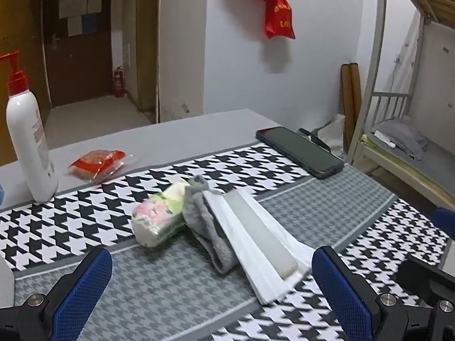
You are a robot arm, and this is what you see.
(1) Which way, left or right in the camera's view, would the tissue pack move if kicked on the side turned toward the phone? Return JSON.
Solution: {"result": "left"}
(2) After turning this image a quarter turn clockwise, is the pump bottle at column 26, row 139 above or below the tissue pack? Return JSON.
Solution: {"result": "above"}
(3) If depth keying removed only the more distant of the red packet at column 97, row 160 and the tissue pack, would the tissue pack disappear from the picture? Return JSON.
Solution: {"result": "no"}
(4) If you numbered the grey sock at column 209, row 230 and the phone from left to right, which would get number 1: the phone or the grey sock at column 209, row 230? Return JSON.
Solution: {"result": "the grey sock"}
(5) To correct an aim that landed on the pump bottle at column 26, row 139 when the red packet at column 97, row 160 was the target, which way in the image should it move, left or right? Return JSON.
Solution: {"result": "right"}
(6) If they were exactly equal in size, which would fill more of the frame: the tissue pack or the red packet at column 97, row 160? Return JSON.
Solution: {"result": "the tissue pack"}
